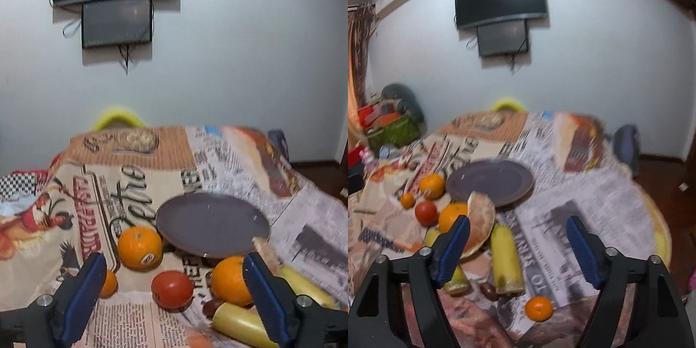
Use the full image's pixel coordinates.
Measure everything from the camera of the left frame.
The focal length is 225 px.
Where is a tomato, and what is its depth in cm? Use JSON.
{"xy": [172, 288], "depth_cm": 24.0}
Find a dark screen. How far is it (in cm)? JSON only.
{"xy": [116, 24], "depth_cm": 92.7}
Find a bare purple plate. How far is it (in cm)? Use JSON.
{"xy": [213, 230], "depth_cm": 37.8}
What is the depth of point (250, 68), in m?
1.292
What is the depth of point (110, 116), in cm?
126.4
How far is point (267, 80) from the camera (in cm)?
135.8
